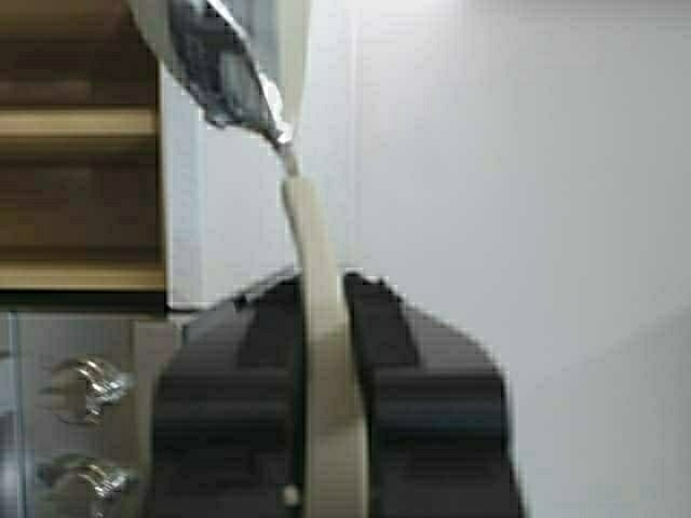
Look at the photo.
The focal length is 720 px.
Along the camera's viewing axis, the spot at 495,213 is 110 centimeters out.
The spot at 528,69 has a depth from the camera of 107 centimeters.
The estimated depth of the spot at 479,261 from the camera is 111 centimeters.
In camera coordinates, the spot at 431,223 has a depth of 111 centimeters.
